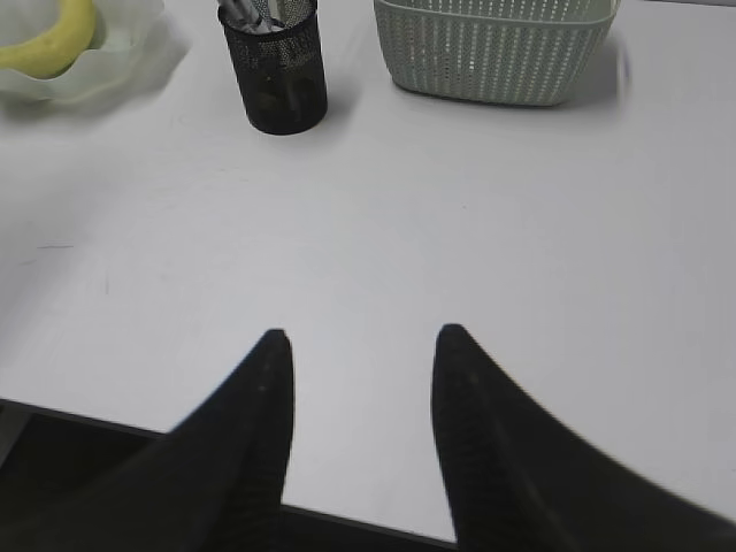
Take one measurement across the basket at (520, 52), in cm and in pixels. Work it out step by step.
Physical size ≈ 17.4 cm
Edge pixels: (383, 52), (592, 52)
Apparent size = 592 − 383 = 209 px
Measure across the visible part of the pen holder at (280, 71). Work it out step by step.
Physical size ≈ 7.3 cm
Edge pixels: (236, 73), (322, 62)
Apparent size = √((322 − 236)² + (73 − 62)²) = 87 px
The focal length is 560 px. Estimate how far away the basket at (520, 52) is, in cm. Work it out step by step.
Depth = focal length × physical size ÷ apparent size = 560 × 17.4 ÷ 209 = 46.6 cm
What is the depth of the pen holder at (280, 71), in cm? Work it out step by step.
Depth = focal length × physical size ÷ apparent size = 560 × 7.3 ÷ 87 = 47.0 cm
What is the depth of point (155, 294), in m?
0.40
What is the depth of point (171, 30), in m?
0.61
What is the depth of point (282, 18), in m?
0.47
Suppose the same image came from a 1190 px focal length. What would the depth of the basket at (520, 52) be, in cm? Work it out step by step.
Depth = focal length × physical size ÷ apparent size = 1190 × 17.4 ÷ 209 = 99.1 cm
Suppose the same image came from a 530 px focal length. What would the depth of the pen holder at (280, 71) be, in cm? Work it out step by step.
Depth = focal length × physical size ÷ apparent size = 530 × 7.3 ÷ 87 = 44.5 cm
